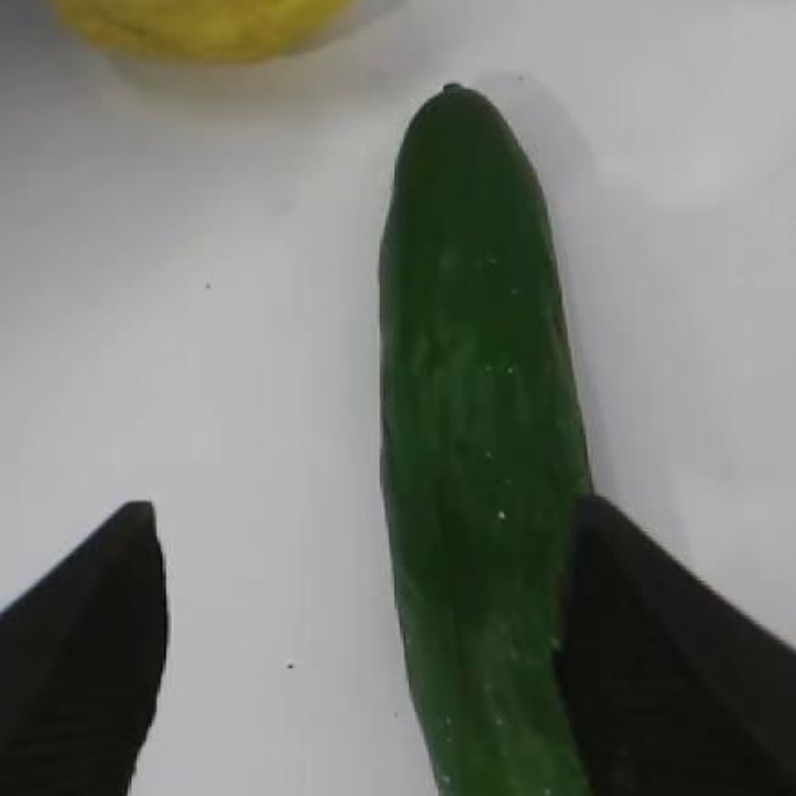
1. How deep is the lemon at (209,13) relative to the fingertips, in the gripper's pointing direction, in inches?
3.5 in
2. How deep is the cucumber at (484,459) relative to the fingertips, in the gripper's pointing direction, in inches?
1.6 in
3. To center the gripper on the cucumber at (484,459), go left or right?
Right
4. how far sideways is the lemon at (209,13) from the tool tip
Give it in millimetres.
Left: 28 mm
